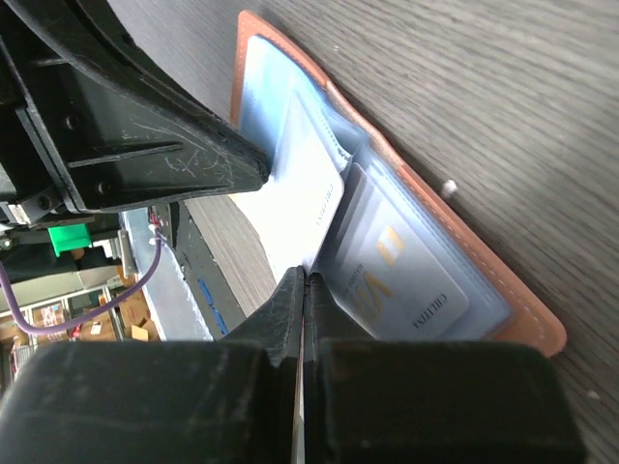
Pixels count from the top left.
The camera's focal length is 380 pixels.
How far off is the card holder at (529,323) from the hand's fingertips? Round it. About 8 cm.
